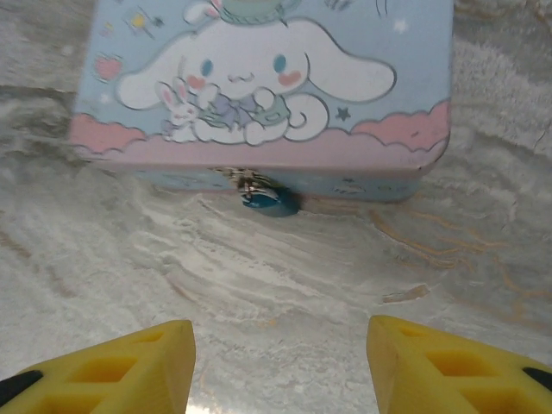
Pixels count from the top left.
How far left or right of the fingertips is the tin at x=259, y=78? In m, please. Roughly is fine. Answer in JSON. Use signs: + is right. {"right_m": -0.01}
find the forward offset of the tin at x=259, y=78 from the fingertips along the gripper's axis
In m, please. Roughly is fine. Answer in JSON. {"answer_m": 0.08}
